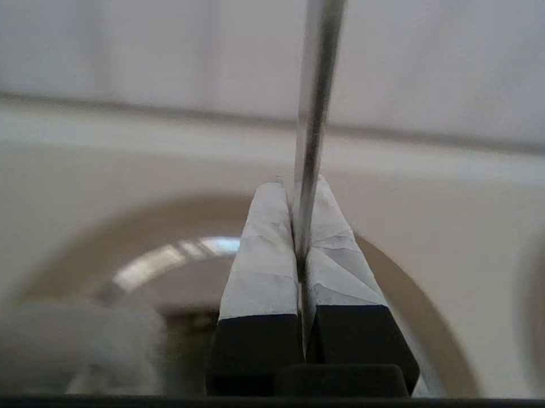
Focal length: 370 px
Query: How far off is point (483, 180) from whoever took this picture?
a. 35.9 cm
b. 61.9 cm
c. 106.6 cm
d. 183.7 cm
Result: a.
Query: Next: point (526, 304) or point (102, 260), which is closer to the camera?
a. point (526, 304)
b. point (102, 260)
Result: b.
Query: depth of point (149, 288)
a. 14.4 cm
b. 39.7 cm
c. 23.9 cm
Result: c.
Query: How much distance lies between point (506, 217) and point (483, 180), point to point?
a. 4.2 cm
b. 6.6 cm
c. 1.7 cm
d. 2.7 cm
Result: a.
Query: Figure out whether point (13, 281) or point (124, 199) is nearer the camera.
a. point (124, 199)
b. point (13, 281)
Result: b.
